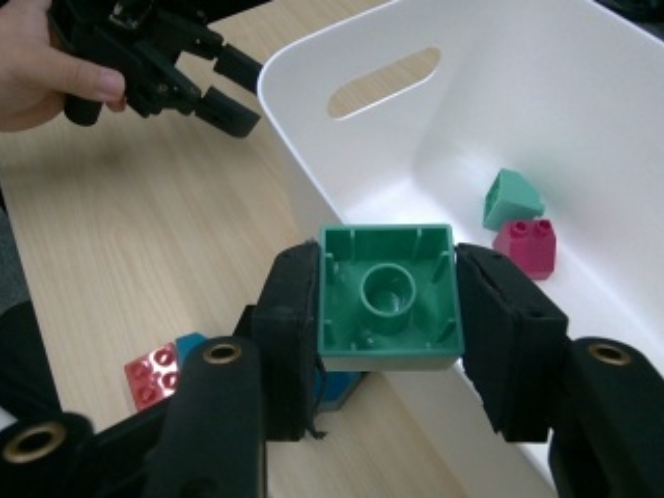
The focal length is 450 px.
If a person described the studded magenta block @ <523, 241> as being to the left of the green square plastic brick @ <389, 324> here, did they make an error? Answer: yes
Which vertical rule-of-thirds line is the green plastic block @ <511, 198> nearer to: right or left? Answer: right
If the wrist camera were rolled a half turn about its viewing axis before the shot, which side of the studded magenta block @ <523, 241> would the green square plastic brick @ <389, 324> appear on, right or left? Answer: right
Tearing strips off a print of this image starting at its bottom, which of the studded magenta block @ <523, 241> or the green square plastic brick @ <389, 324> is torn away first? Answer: the green square plastic brick
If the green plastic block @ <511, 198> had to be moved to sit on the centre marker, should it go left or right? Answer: left
